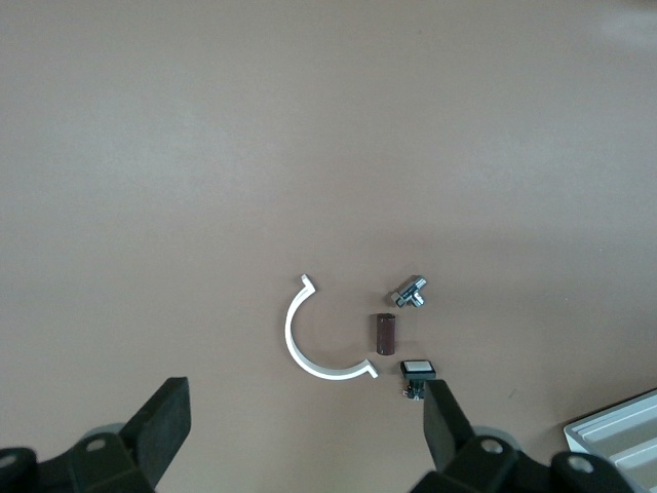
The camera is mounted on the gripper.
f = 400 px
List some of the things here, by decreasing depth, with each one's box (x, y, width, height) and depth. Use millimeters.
1. white plastic tray: [564, 390, 93, 103], 673 mm
2. black electronic component: [400, 361, 36, 40], 629 mm
3. dark brown cylinder: [377, 313, 18, 42], 622 mm
4. white curved plastic part: [285, 274, 93, 106], 612 mm

